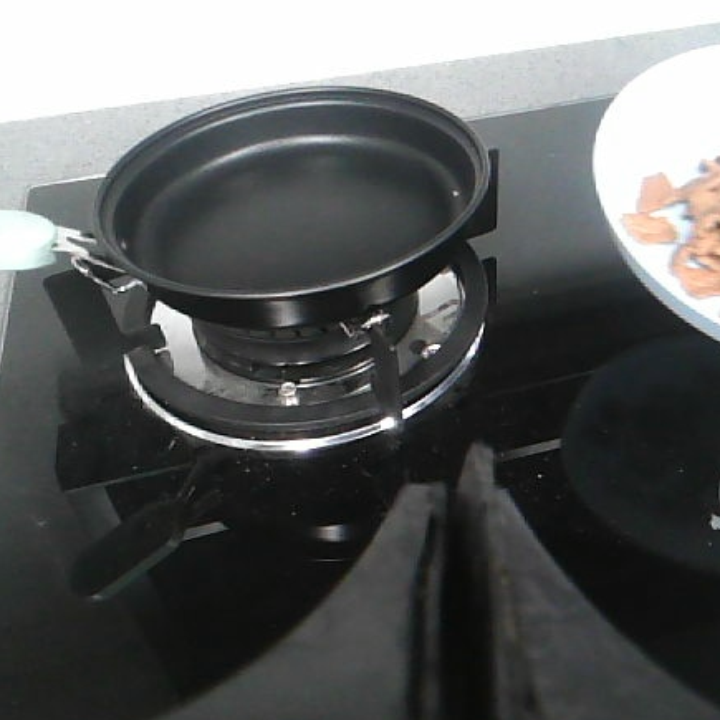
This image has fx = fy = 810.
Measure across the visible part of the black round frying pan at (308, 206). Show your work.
True size ≈ 15.8 cm
Edges: (94, 230), (489, 184)
Size in the image = √((489 − 94)² + (230 − 184)²) = 398 px
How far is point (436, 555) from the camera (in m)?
0.102
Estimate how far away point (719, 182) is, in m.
0.360
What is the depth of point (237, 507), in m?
0.329
